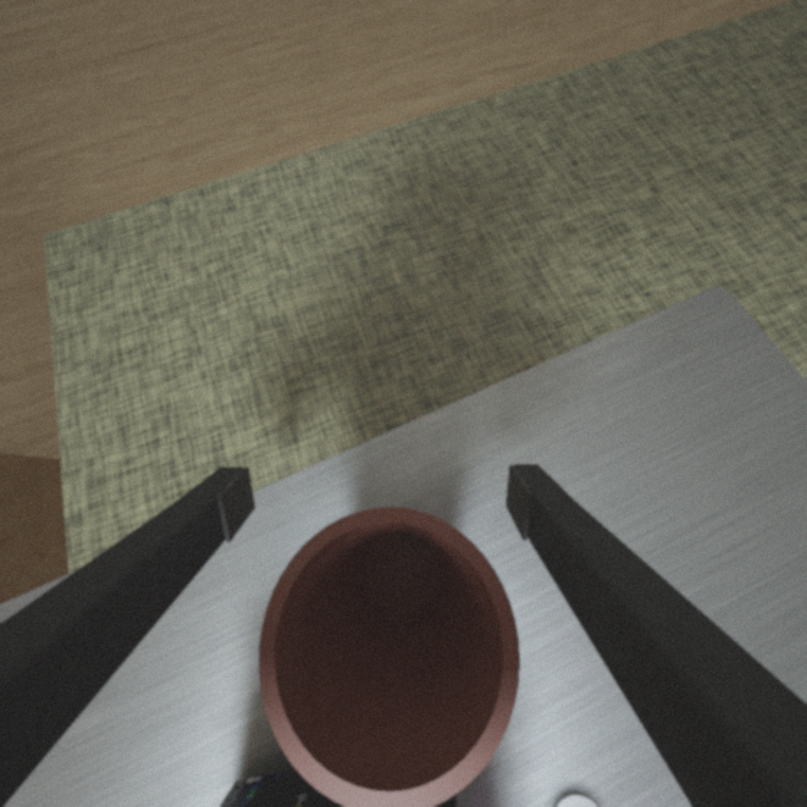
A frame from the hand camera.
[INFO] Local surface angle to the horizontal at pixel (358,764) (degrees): 89 deg
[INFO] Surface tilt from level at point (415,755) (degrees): 89 deg
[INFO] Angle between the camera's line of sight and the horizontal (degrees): 74 deg
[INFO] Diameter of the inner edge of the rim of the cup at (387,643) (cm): 5.1 centimeters
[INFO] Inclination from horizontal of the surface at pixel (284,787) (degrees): 90 deg
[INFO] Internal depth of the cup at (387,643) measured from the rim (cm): 7.3 centimeters
